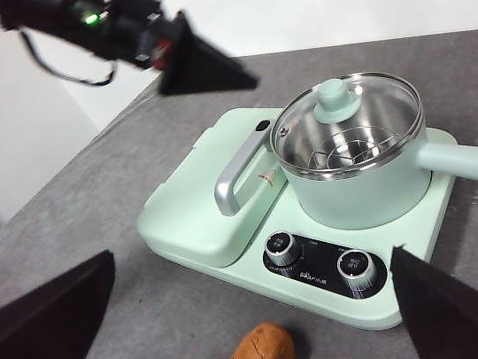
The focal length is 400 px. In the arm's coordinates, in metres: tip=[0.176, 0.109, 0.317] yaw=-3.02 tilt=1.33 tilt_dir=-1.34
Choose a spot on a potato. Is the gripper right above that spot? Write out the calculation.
Potato: at (259, 353)
Where the gripper would land: below the picture
Error right in the picture ~ -0.103 m
Error up in the picture ~ 0.118 m
Picture right, in the arm's axes = (cos(yaw), sin(yaw)) = (cos(-3.02), sin(-3.02)) = (-0.993, -0.121)
Picture up, in the arm's axes = (-sin(yaw), cos(yaw)) = (0.121, -0.993)
Move = error right * picture right + error up * picture up = -0.103 * (-0.993, -0.121) + 0.118 * (0.121, -0.993) = (0.117, -0.105) m
New position = tip + move = (0.176, 0.109) + (0.117, -0.105) = (0.293, 0.004) m
Distance to move = sqrt(0.117**2 + (-0.105)**2) = 0.157 m
Lined up (within 0.02 m)? 0.157 >= 0.02, so no
